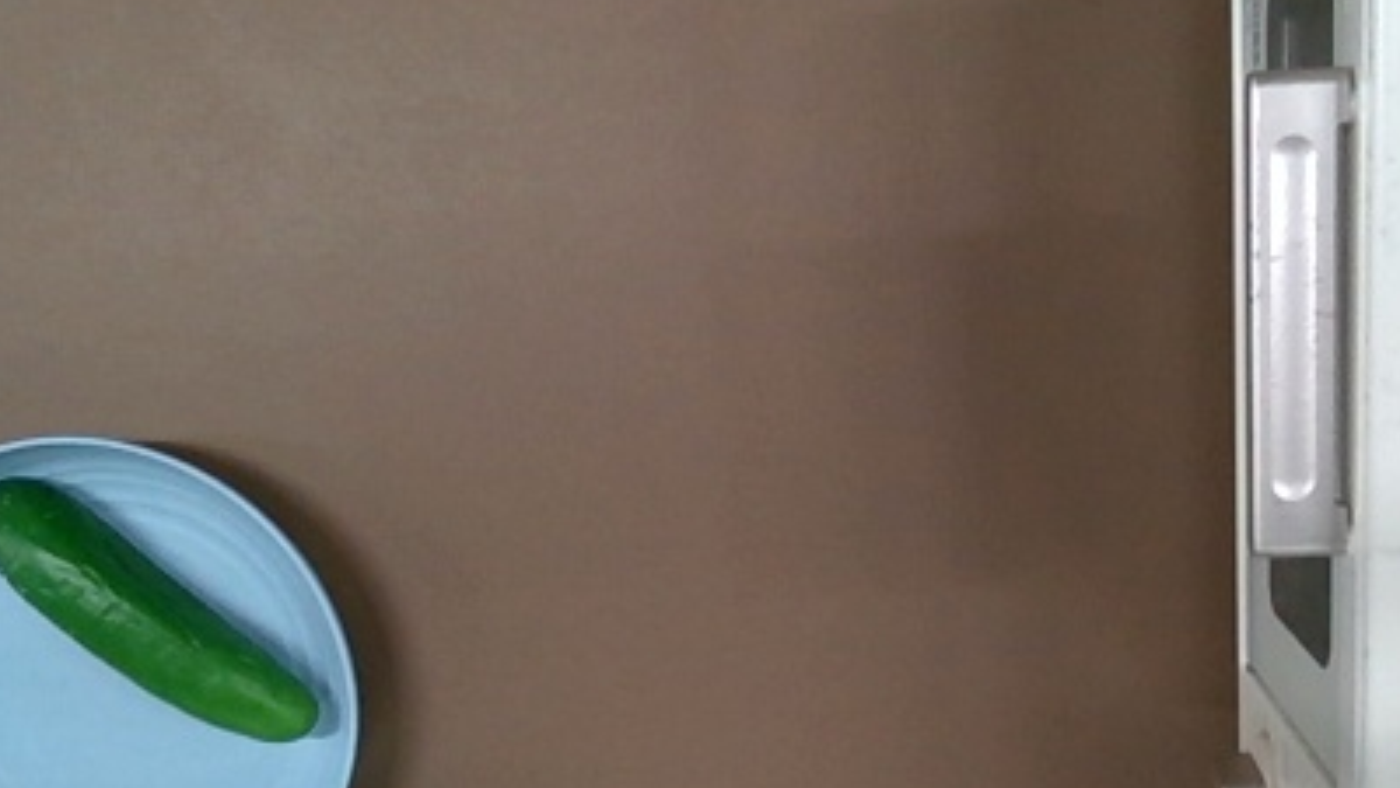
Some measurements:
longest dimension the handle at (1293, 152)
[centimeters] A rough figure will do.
13 centimetres.

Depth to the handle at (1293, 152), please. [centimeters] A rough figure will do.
37 centimetres.

